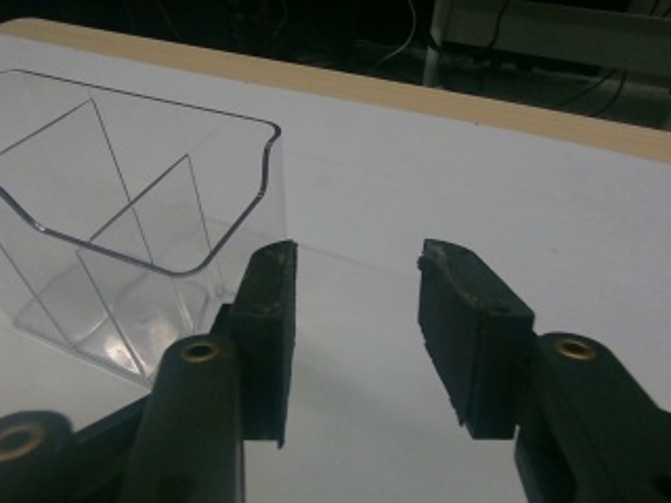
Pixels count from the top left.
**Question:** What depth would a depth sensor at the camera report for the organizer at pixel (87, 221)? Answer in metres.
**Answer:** Approximately 0.19 m.

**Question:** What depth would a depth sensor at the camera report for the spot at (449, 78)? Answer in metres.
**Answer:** Approximately 1.80 m.

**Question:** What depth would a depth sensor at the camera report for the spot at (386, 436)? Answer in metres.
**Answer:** Approximately 0.18 m.

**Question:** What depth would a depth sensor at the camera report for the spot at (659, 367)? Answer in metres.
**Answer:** Approximately 0.20 m.

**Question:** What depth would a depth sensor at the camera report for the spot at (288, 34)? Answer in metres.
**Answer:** Approximately 1.75 m.

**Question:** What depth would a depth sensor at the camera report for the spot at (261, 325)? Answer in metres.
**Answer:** Approximately 0.07 m.

